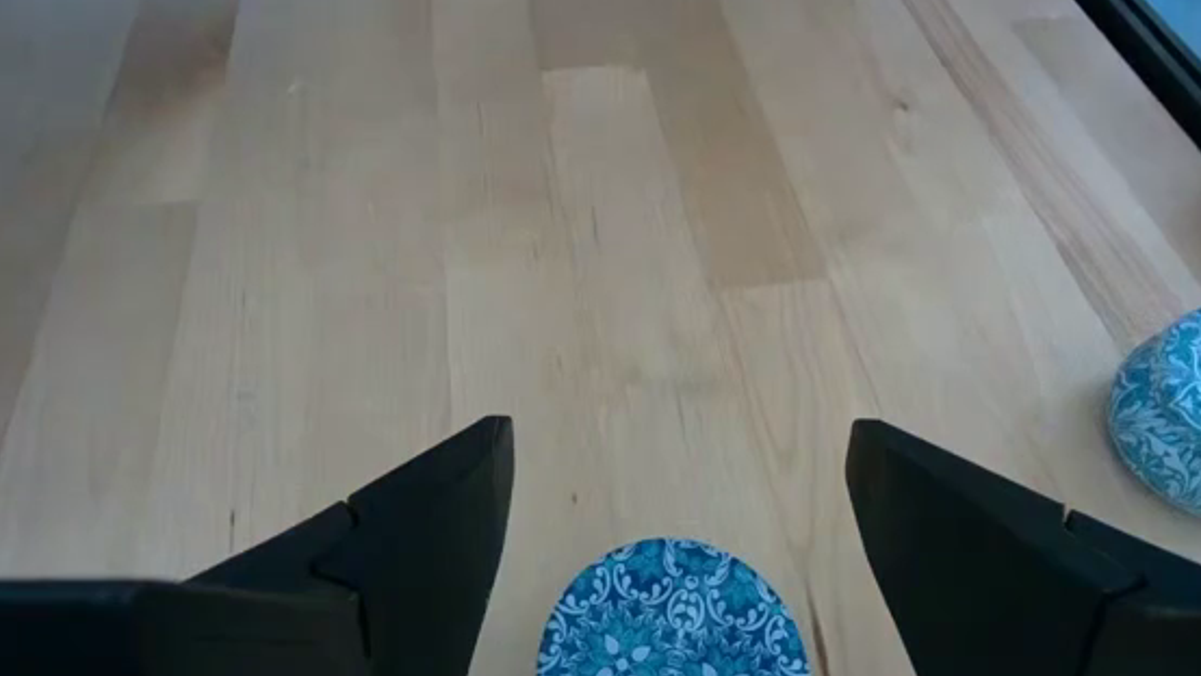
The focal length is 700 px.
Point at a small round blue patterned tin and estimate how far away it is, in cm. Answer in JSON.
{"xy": [673, 635], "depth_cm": 16.3}
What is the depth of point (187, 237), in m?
0.269
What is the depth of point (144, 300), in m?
0.254
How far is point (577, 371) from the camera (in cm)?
24.3
